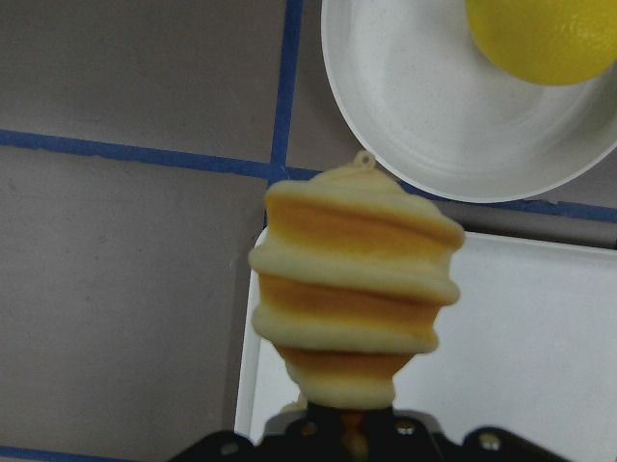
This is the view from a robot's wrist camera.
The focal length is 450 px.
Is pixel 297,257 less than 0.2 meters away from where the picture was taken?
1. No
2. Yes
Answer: 2
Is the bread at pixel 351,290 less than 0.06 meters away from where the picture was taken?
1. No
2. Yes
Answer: 1
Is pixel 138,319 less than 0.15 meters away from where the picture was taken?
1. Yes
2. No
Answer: 2
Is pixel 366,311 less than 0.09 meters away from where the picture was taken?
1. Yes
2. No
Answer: 2
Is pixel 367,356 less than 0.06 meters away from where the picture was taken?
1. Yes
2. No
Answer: 2
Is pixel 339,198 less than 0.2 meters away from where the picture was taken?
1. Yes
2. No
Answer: 1
